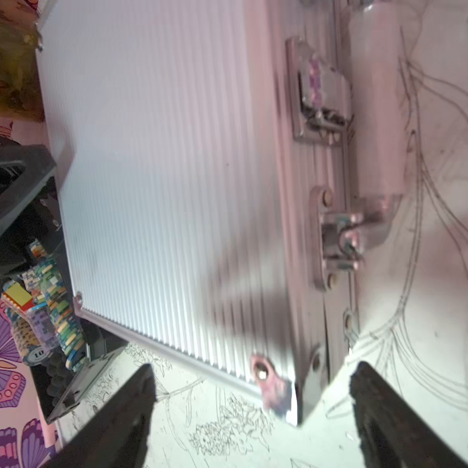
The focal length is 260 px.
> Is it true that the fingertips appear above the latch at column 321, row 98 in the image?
no
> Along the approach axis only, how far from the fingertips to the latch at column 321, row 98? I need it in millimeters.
31 millimeters
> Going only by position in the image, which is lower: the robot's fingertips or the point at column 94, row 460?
the point at column 94, row 460
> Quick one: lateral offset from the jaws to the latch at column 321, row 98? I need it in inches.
0.8 inches to the right
